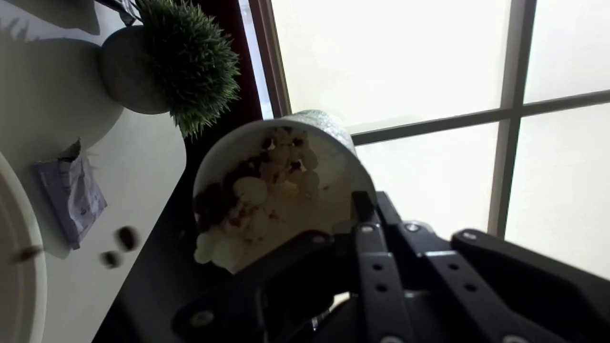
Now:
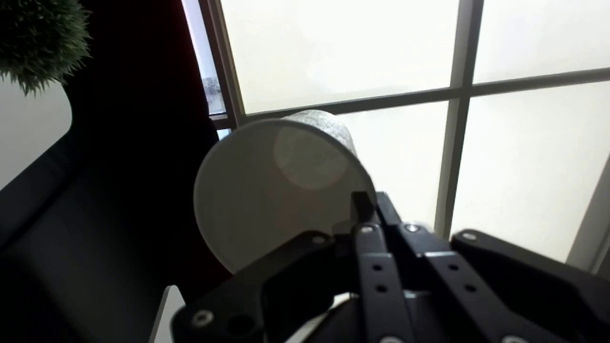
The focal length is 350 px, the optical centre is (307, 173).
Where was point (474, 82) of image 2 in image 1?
[525, 102]
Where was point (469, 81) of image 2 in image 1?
[519, 101]
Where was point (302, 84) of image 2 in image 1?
[352, 112]
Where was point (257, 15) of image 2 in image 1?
[309, 49]
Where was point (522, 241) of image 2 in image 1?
[579, 263]
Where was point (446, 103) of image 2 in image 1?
[496, 124]
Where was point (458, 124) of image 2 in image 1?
[508, 145]
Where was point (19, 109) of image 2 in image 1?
[157, 151]
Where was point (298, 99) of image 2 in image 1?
[347, 127]
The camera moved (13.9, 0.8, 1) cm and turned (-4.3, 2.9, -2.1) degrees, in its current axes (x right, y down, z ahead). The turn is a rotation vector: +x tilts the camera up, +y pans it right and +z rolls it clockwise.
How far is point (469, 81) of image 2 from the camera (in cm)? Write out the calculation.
Same point in image 1: (519, 101)
Lens distortion: small
Corrected for the turn = (519, 101) rotated by (4.3, -2.9, 2.1) degrees = (502, 83)
Parallax in x = 502 - 469 = 33 px
Pixels from centre = 502 - 307 = 195 px
Depth = (focal length * move right - pixels from centre * move ahead) / parallax = (350 * 13.9 - 195 * 1) / 33 = (4865 - 195) / 33 = 4670 / 33 = 141.5 cm
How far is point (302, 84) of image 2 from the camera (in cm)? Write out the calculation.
Same point in image 1: (352, 112)
Lens distortion: small
Corrected for the turn = (352, 112) rotated by (4.3, -2.9, 2.1) degrees = (337, 86)
Parallax in x = 337 - 302 = 35 px
Pixels from centre = 337 - 307 = 30 px
Depth = (focal length * move right - pixels from centre * move ahead) / parallax = (350 * 13.9 - 30 * 1) / 35 = (4865 - 30) / 35 = 4835 / 35 = 138.1 cm
